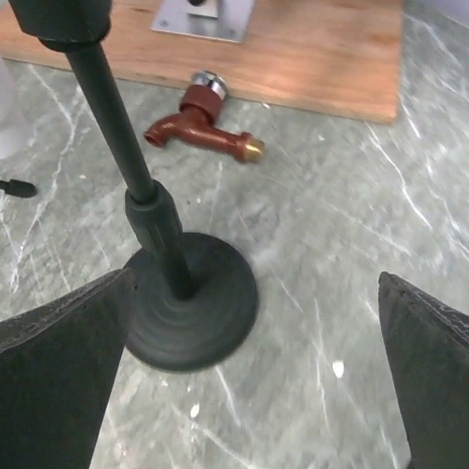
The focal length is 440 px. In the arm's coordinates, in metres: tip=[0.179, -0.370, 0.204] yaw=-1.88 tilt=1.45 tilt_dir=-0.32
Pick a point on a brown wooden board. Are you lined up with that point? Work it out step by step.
Brown wooden board: pixel (316, 60)
Where the gripper would land, going straight down: (244, 395)
Error right in the image ≈ 0.061 m
Error up in the image ≈ 0.331 m
Image right, in the arm's axes = (cos(yaw), sin(yaw)) = (cos(-1.88), sin(-1.88)) = (-0.304, -0.953)
Image up, in the arm's axes = (-sin(yaw), cos(yaw)) = (0.953, -0.304)
Move = error right × image right + error up × image up = 0.061 × (-0.304, -0.953) + 0.331 × (0.953, -0.304) = (0.297, -0.159) m
Goal = tip + move = (0.179, -0.370) + (0.297, -0.159) = (0.476, -0.529) m
Distance to move = √(0.297² + (-0.159)²) = 0.337 m
Lined up (within 0.02 m)? 0.337 ≥ 0.02, so no
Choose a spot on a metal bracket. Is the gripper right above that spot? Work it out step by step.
Metal bracket: pixel (180, 22)
Where the gripper would land, going straight down: (244, 395)
Error right in the image ≈ -0.087 m
Error up in the image ≈ 0.377 m
Image right, in the arm's axes = (cos(yaw), sin(yaw)) = (cos(-1.88), sin(-1.88)) = (-0.304, -0.953)
Image up, in the arm's axes = (-sin(yaw), cos(yaw)) = (0.953, -0.304)
Move = error right × image right + error up × image up = -0.087 × (-0.304, -0.953) + 0.377 × (0.953, -0.304) = (0.386, -0.032) m
Goal = tip + move = (0.179, -0.370) + (0.386, -0.032) = (0.565, -0.402) m
Distance to move = √(0.386² + (-0.032)²) = 0.387 m
Lined up (within 0.02 m)? 0.387 ≥ 0.02, so no
